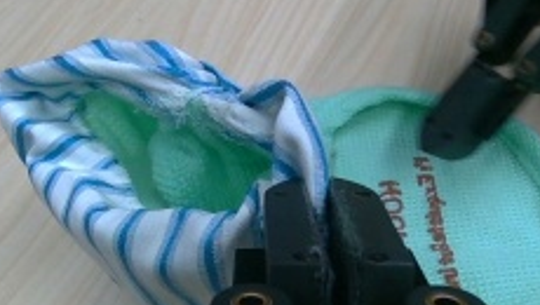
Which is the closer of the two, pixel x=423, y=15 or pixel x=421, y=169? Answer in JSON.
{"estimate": "pixel x=421, y=169"}

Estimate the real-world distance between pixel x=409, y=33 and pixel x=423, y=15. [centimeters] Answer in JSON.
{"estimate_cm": 1.8}

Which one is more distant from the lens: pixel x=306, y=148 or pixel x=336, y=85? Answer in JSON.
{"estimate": "pixel x=336, y=85"}

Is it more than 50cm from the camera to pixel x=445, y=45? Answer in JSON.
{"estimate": false}

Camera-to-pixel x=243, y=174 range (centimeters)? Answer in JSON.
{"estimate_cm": 14.4}

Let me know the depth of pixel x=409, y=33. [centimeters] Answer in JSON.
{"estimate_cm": 28.6}

